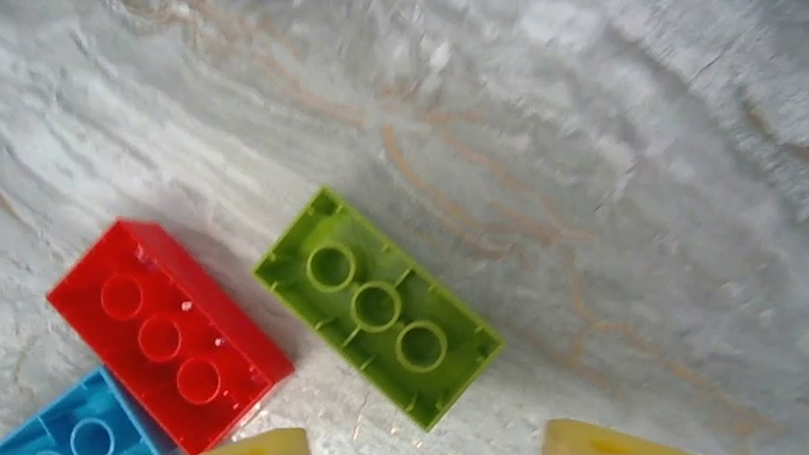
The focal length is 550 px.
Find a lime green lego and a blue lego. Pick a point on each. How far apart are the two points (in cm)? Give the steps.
Lime green lego: pixel (420, 346), depth ≈ 14.7 cm
Blue lego: pixel (91, 438), depth ≈ 15.3 cm
Offset across the image ≈ 9.7 cm
Depth offset = 15.3 - 14.7 = 0.6 cm
Total distance = √(offset across the image² + depth offset²) = √(9.7² + 0.6²) = 9.7 cm
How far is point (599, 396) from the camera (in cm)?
15.9
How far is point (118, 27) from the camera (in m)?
0.178
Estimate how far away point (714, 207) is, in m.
0.158
